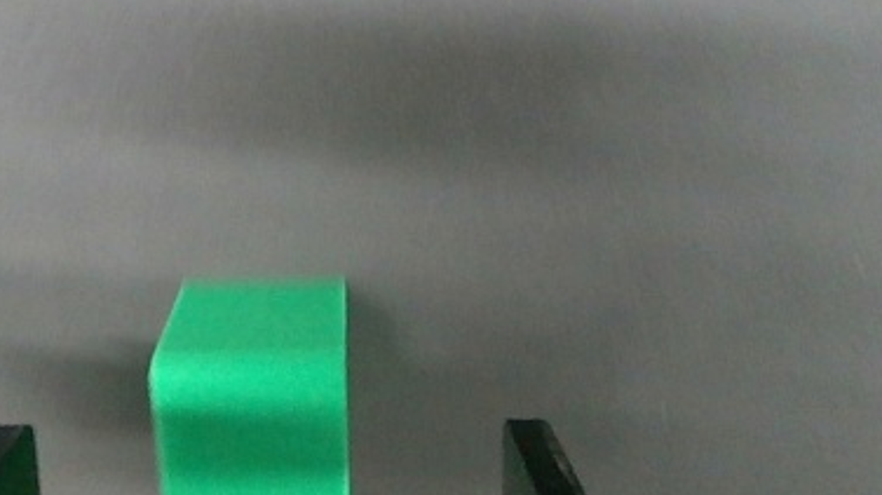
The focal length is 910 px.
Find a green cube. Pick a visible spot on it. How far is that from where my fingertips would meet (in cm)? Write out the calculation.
Where the fingertips would meet: pixel (274, 492), depth ≈ 16.4 cm
Green cube: pixel (247, 362), depth ≈ 15.4 cm
Forward = object depth - fingertip depth = 15.4 - 16.4 = -1.0 cm
Right of the fingertips ≈ -0.4 cm
Down from the fingertips ≈ -2.6 cm
Straight-line distance = √(forward² + right² + down²) = √((-1.0)² + (-0.4)² + (-2.6)²) = 2.8 cm
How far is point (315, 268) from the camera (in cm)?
18.4
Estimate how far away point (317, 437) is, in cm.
15.4
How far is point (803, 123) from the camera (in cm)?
17.5
